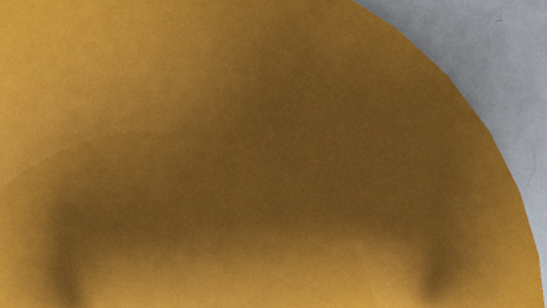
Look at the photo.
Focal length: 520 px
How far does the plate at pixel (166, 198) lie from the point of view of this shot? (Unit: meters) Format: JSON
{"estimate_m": 0.161}

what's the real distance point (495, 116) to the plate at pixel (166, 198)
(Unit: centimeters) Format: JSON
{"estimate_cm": 11.2}

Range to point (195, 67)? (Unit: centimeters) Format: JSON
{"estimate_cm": 15.4}

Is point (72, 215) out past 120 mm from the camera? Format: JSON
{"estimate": true}

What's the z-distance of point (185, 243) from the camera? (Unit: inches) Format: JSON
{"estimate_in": 6.4}

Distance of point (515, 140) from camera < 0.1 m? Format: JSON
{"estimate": false}

